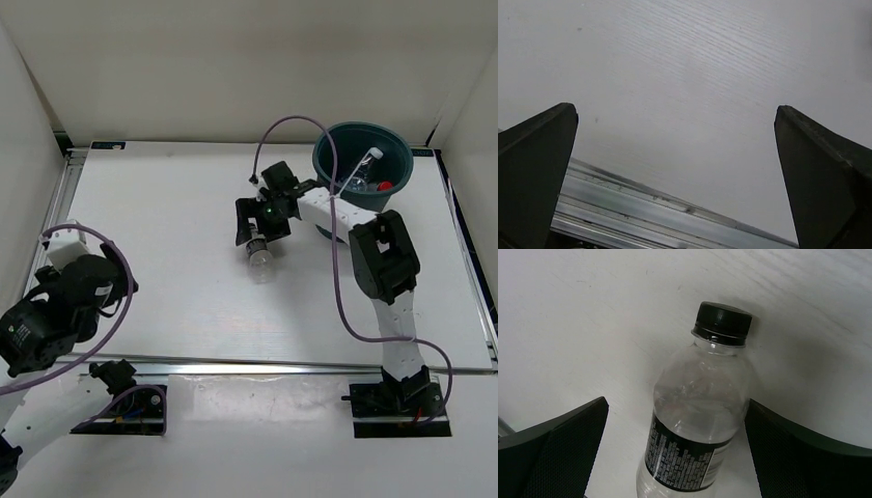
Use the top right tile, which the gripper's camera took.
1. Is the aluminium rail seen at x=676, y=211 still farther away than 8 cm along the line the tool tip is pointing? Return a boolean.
false
